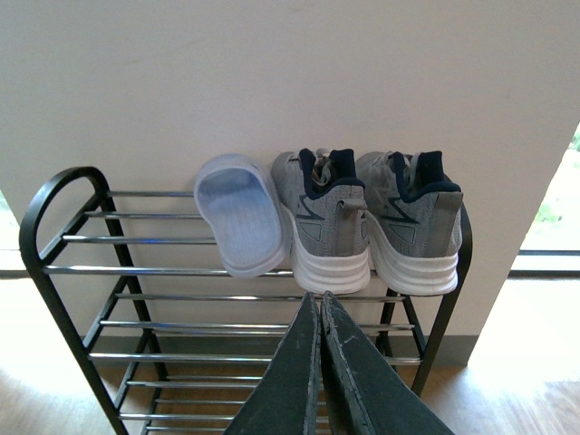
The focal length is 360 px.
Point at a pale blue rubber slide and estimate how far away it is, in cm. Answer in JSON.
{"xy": [234, 192], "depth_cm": 48.4}
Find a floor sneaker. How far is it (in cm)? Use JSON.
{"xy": [413, 203], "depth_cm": 32.7}
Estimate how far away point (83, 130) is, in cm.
51.9
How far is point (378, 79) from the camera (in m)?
0.49
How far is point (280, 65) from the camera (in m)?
0.48
